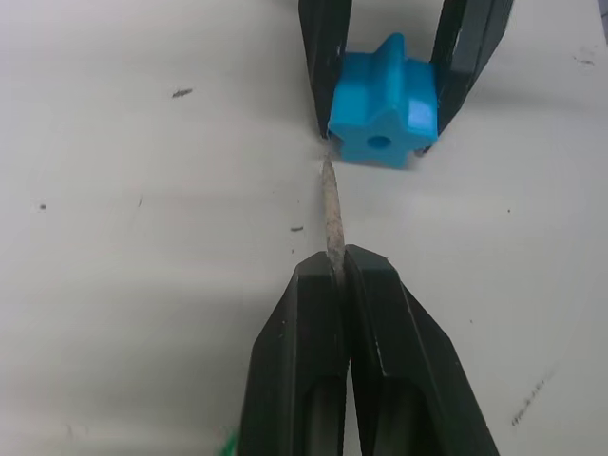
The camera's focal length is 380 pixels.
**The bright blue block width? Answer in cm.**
3.1

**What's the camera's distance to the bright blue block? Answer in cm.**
10.8

